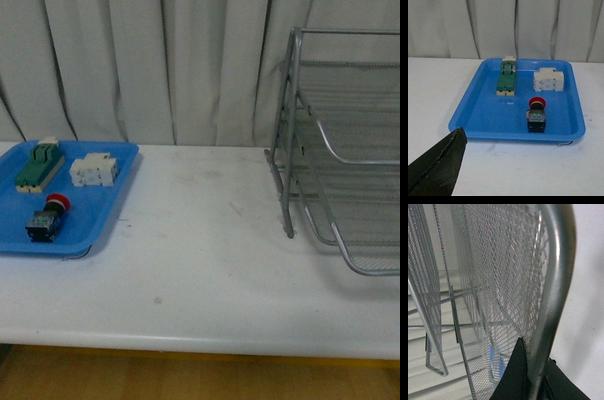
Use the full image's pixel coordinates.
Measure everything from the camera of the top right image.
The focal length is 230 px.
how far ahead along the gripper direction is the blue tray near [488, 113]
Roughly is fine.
34cm
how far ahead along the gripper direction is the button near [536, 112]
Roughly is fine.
30cm
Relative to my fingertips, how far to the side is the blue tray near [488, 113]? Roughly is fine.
Left 11cm
